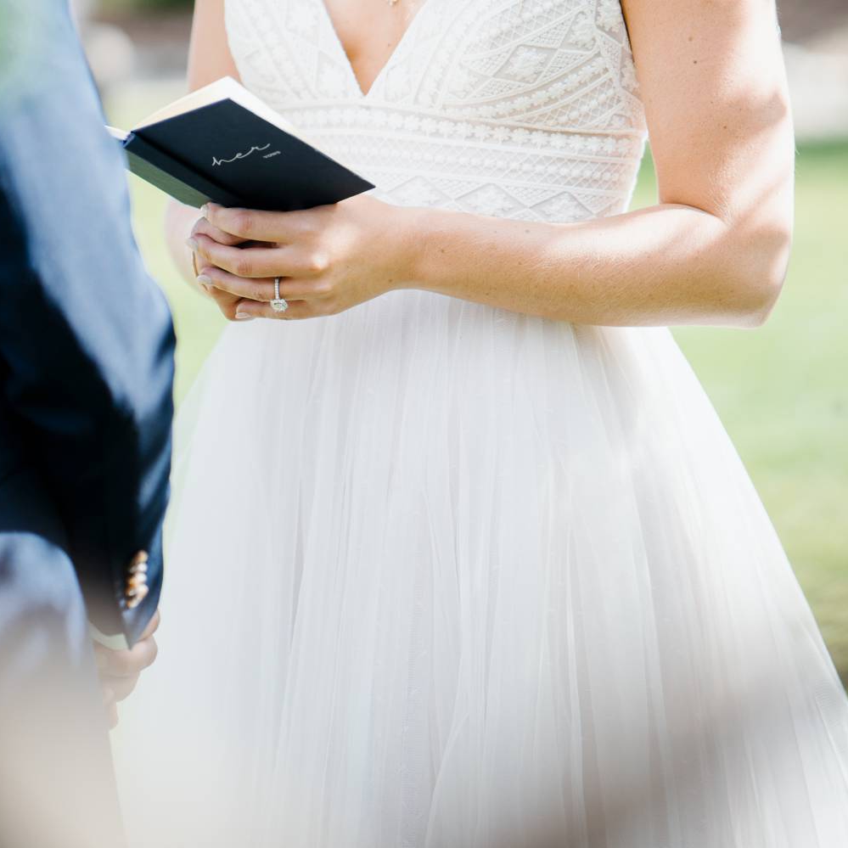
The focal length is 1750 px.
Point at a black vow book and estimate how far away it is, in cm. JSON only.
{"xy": [234, 155], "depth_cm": 93.9}
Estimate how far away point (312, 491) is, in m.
1.12
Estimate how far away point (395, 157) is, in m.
1.09
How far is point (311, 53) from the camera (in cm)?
110.0
